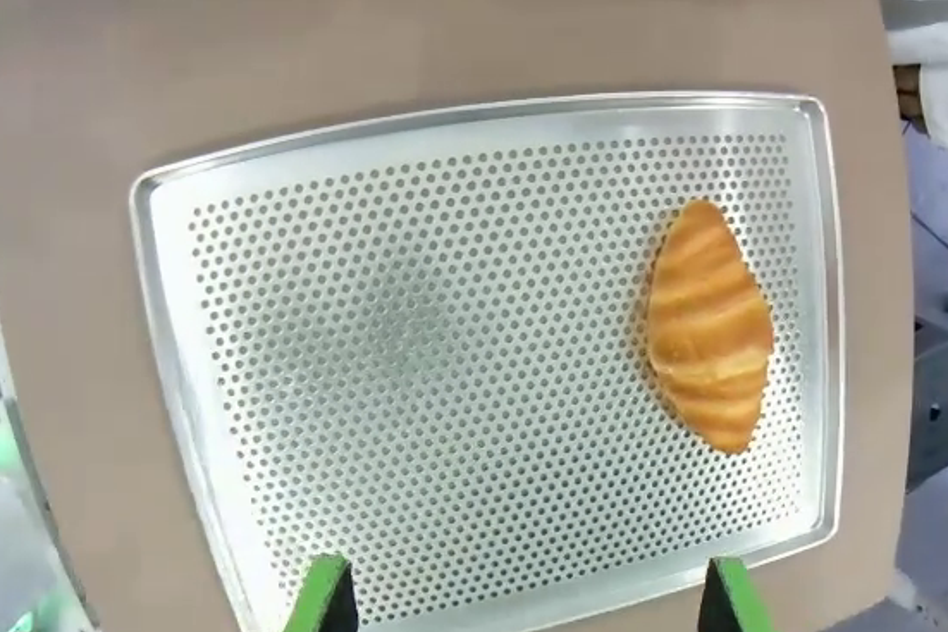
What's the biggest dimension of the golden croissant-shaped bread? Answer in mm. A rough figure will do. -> ~134 mm
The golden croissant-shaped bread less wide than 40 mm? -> No
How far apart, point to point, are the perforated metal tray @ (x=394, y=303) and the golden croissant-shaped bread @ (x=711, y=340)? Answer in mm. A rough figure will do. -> ~167 mm
